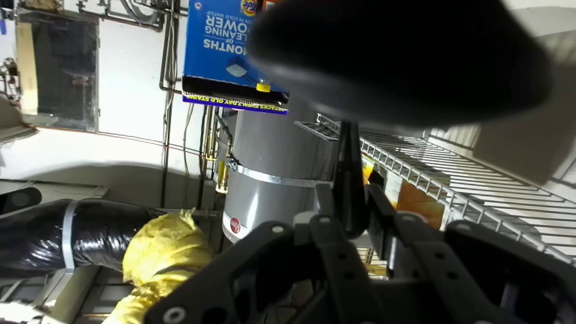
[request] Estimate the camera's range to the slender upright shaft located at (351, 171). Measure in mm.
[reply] Maybe 161 millimeters.
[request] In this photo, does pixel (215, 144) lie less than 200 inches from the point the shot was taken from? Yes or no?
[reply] Yes
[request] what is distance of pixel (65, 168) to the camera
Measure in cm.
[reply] Around 237.0 centimeters.
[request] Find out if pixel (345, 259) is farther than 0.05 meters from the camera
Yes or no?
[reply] Yes
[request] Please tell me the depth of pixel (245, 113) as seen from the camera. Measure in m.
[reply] Close to 1.460 meters.
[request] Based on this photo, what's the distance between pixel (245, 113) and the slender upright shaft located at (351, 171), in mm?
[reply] Roughly 1339 millimeters.
